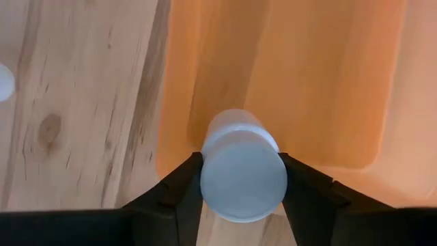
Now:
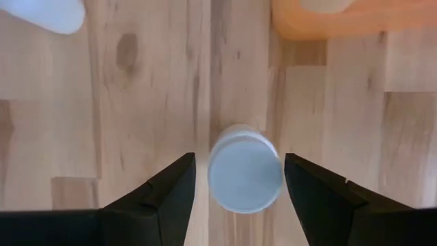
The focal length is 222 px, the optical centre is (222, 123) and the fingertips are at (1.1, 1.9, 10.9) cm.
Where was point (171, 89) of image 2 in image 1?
[85, 169]
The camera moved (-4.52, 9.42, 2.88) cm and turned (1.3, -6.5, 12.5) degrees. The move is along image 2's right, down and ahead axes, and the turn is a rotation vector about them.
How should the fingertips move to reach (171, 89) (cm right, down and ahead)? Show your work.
In image 1: (85, 169)
Lens distortion: small
With the camera's turn undone = (85, 169) rotated by (-1.3, 6.5, -12.5) degrees = (129, 196)
Shift in y = 196 − 89 = 107 px
Pixels from centre = 196 − 123 = 73 px
Depth = (focal length × move down − pixels from centre × move ahead) / shift = (222 × 9.42 − 73 × 2.88) / 107 = (2091.24 − 210.24) / 107 = 1881 / 107 = 17.6 cm
Right of the camera = (x − centre x) × depth / focal length = (171 − 222) × 17.6 / 222 = -4.0 cm
Down from the camera = (y − centre y) × depth / focal length = (89 − 123) × 17.6 / 222 = -2.7 cm
From the fingertips = (right, down, depth) − fingertips = (-4.0, -2.7, 17.6) − (1.1, 1.9, 10.9) = (-5.1, -4.6, 6.7) cm
Between the fingers? no
